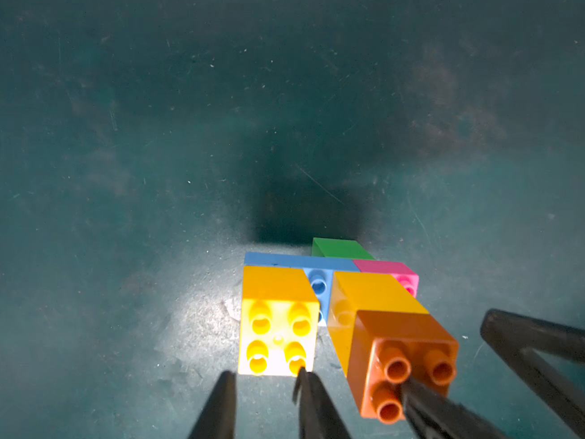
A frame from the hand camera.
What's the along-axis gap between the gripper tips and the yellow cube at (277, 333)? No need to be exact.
~29 millimetres
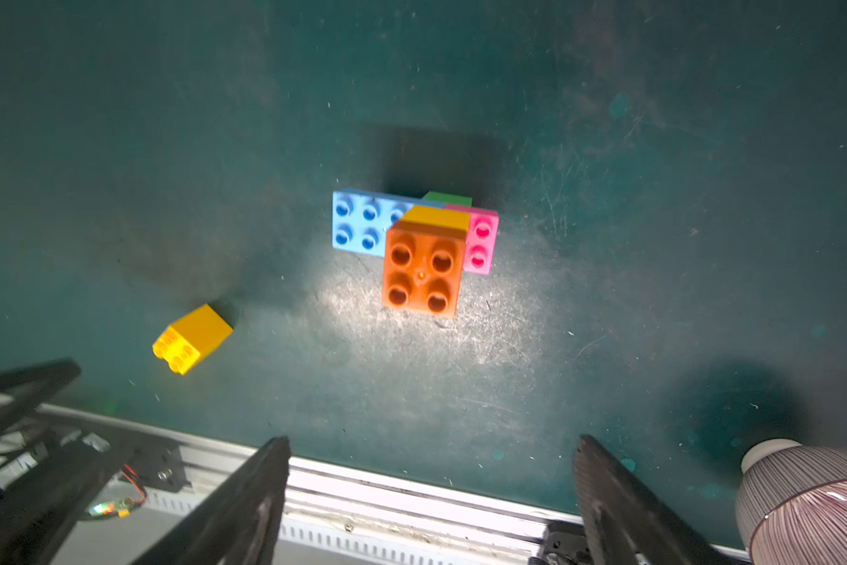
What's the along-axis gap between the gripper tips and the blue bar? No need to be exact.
~121 millimetres
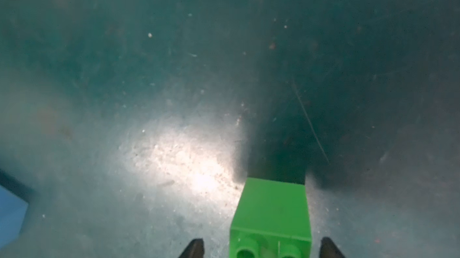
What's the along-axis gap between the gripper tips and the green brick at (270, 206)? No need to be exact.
~9 millimetres
